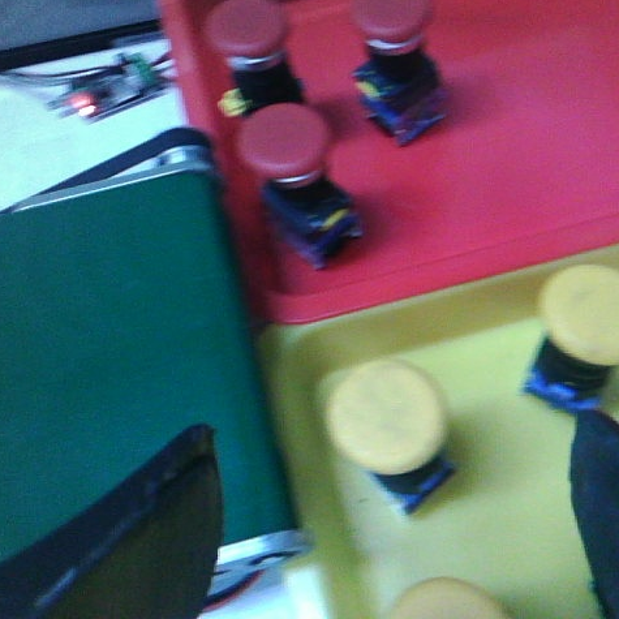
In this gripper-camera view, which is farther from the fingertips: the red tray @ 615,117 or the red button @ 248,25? red tray
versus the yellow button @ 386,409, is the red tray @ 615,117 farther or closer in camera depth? farther
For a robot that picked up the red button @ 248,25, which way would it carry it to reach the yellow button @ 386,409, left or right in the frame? right
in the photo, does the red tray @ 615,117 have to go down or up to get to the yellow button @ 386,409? down
